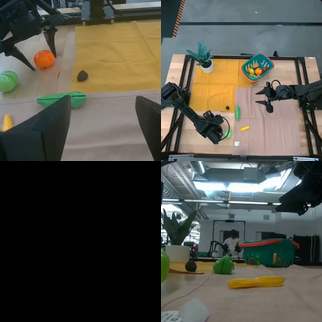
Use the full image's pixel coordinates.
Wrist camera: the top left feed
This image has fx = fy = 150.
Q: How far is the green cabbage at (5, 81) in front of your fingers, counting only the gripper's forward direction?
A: 193 mm.
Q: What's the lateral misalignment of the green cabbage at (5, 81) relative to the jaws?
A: Left 194 mm.
